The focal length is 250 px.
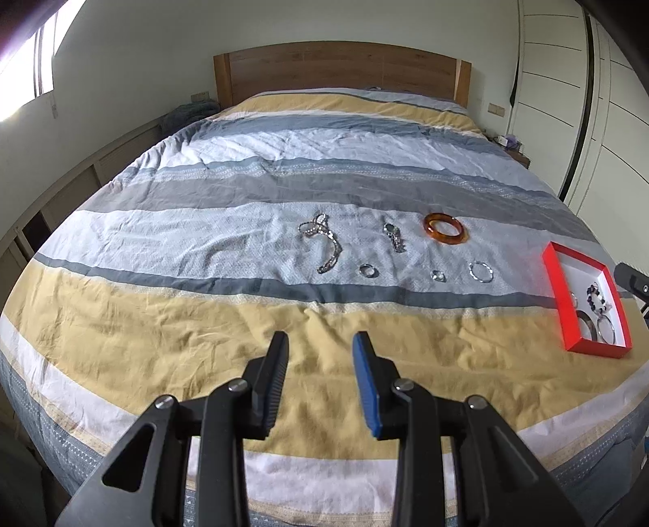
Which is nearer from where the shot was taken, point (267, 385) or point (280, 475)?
point (267, 385)

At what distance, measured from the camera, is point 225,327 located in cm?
25.4

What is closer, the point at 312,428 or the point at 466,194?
the point at 312,428

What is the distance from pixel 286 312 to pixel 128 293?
24.1 centimetres

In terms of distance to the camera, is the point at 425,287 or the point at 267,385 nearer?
the point at 267,385

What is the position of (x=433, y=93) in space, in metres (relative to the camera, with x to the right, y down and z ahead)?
(0.795, -1.278, 1.293)

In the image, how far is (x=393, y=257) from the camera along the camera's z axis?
33.5 cm

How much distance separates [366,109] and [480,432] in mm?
1420

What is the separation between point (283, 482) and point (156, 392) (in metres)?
0.16

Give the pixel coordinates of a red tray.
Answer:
(559, 284)

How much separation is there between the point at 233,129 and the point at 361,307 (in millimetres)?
1034

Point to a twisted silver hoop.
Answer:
(481,272)

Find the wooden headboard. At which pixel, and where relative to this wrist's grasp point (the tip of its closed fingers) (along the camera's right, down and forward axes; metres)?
(341,69), offset (0.135, -1.410, 1.134)

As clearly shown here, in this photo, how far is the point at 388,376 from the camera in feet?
0.28

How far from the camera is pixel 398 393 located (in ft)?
0.24

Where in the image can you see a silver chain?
(330, 236)

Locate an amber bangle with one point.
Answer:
[444,229]

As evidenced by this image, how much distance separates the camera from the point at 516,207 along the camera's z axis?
45.1 cm

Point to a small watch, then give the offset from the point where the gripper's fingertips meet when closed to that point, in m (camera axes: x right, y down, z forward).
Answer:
(394, 236), offset (0.112, -0.090, 0.235)

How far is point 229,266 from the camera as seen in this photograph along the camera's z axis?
319 millimetres

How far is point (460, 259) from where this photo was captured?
1.090 feet

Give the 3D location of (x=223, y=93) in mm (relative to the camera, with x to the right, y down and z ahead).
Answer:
(-729, -1340, 1392)

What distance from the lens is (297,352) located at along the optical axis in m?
0.23
